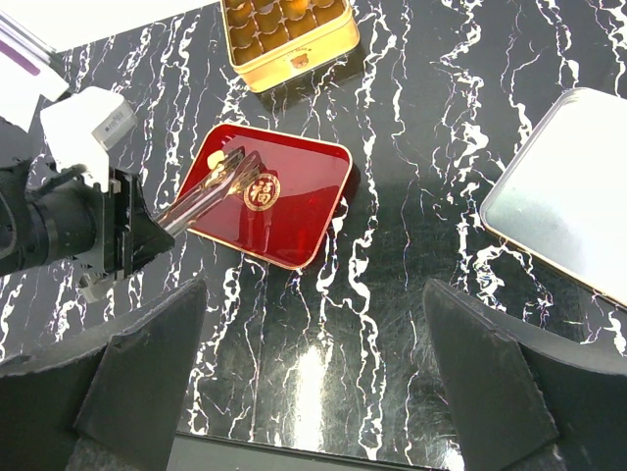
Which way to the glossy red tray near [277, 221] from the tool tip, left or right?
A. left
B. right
A
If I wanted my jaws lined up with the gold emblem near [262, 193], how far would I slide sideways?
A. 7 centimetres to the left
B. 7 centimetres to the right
A
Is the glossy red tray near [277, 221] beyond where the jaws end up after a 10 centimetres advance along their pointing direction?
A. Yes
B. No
A
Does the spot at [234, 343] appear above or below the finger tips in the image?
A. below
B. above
A
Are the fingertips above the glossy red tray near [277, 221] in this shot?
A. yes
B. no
B
